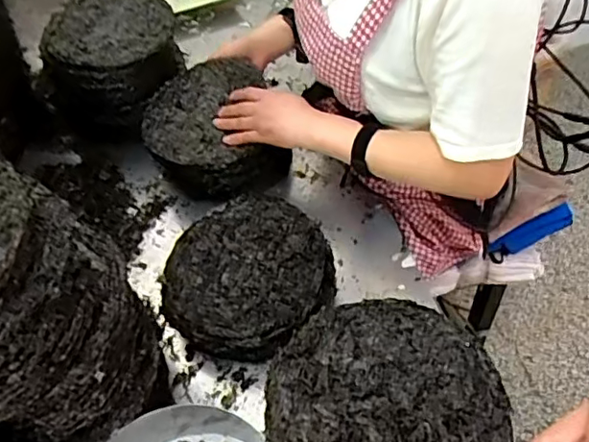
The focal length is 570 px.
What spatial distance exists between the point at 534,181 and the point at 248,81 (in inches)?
19.69

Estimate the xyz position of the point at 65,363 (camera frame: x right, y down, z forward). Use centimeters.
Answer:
(-19.5, 12.2, 48.3)

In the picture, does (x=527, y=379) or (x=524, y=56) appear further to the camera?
(x=527, y=379)

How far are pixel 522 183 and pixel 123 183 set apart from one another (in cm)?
64.9

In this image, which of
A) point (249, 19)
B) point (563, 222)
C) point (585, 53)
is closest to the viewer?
point (563, 222)

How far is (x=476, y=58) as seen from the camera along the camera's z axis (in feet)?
1.935

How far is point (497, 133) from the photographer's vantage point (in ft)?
2.014

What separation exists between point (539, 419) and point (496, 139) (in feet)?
3.043

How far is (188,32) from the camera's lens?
1.134 metres

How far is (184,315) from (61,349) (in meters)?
0.201

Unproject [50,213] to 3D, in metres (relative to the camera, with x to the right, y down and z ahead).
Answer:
(-0.210, -0.006, 0.486)

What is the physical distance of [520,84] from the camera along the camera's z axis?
0.598 metres

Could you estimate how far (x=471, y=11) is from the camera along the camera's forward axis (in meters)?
0.572

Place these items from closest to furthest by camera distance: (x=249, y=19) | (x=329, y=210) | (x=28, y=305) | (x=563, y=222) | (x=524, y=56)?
(x=28, y=305) → (x=524, y=56) → (x=329, y=210) → (x=563, y=222) → (x=249, y=19)

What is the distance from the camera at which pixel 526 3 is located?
0.573 meters

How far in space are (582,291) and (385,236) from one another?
94.3cm

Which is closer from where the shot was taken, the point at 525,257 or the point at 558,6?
the point at 558,6

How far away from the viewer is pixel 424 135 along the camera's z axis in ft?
2.215

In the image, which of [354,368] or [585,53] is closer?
[354,368]

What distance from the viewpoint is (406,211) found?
82.6cm

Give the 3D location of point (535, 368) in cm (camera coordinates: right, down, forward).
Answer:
(58.5, 35.7, 137.3)

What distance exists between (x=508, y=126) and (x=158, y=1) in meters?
0.591

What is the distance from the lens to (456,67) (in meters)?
0.598
